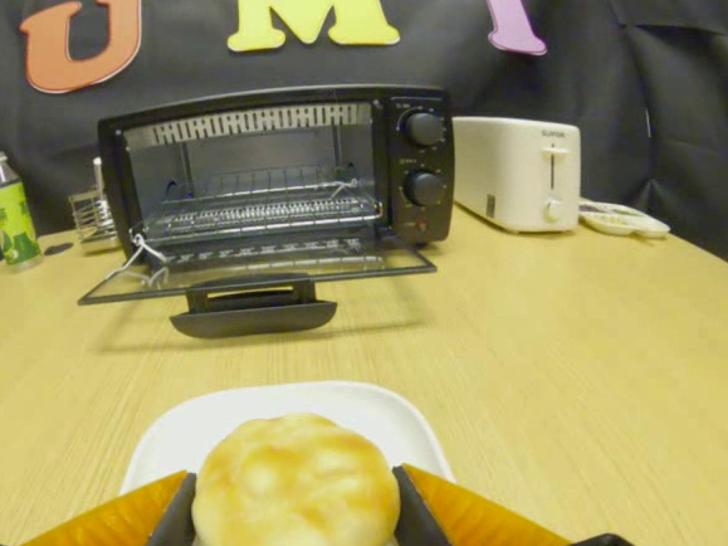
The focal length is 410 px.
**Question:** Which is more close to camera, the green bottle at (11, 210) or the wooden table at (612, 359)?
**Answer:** The wooden table.

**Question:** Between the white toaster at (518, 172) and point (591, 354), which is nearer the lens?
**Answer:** Point (591, 354).

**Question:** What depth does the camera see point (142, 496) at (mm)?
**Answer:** 99 mm.

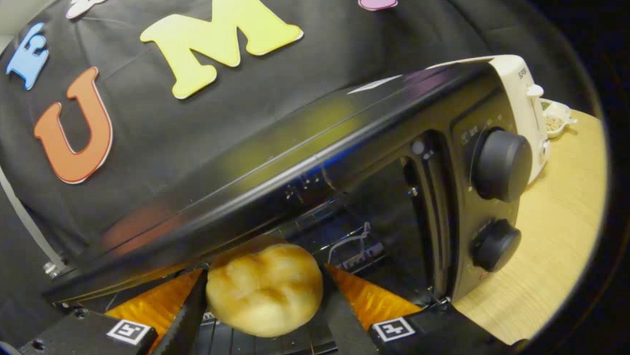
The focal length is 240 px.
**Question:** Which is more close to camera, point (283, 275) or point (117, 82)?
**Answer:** Point (283, 275).

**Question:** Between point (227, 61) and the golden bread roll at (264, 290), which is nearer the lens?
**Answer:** The golden bread roll at (264, 290).

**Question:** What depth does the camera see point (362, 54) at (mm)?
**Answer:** 479 mm.

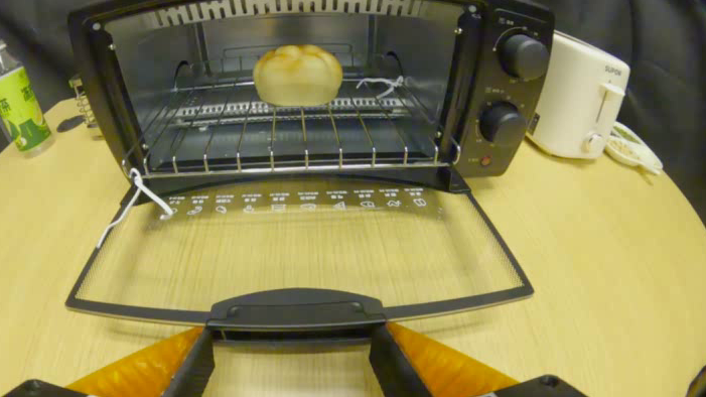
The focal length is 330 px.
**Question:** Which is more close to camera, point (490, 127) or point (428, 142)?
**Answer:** Point (490, 127).

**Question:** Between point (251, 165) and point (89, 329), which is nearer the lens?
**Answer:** Point (89, 329).

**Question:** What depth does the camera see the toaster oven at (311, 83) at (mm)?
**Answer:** 215 mm.

